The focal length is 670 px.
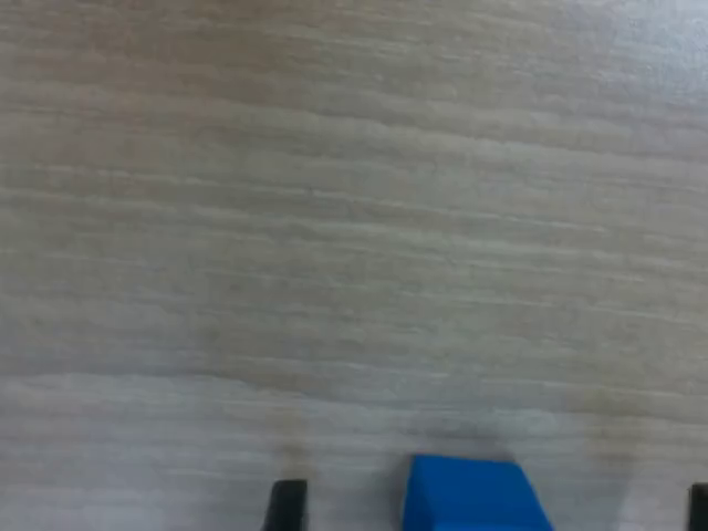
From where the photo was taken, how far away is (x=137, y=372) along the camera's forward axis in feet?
0.486

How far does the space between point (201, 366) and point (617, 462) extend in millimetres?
101

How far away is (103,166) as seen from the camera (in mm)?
136

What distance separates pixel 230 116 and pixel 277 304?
1.60 inches

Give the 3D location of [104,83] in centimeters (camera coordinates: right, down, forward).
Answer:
(-4.8, -3.6, 13.2)

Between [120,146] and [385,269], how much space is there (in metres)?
0.060

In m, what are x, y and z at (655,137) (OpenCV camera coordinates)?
(0.063, -0.027, 0.142)

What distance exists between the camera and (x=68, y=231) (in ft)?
0.455

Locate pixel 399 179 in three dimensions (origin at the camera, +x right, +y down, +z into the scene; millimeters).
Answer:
(10, -18, 141)

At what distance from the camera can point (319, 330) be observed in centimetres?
14.9

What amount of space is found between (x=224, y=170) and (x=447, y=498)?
83mm

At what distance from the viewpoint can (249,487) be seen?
158 millimetres

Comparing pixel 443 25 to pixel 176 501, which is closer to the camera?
pixel 443 25

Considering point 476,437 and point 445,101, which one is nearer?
point 445,101

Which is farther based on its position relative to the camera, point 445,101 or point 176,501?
point 176,501

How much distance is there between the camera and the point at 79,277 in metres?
0.142

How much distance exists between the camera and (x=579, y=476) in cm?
16.3

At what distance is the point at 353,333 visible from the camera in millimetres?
149

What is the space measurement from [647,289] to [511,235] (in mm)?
34

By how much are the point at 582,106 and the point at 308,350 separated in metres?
0.077

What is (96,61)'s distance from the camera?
130 mm
